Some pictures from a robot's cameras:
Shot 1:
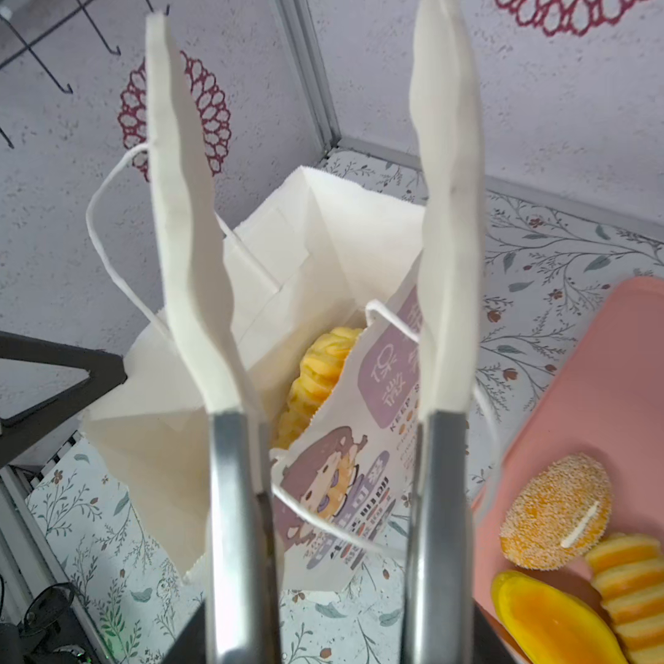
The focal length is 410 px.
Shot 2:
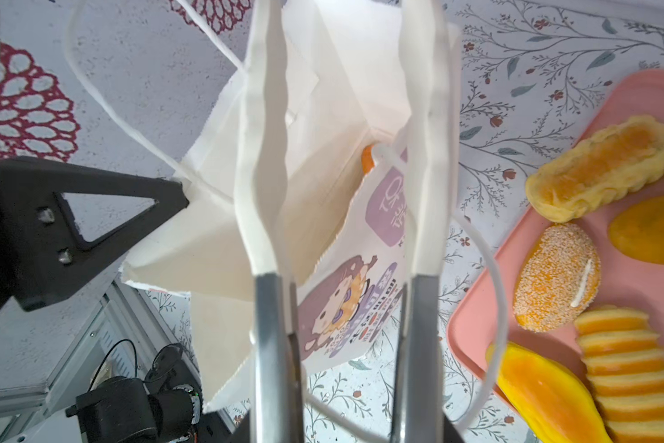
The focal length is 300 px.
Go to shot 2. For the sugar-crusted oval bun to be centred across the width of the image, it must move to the left.
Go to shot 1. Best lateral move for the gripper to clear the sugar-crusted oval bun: left.
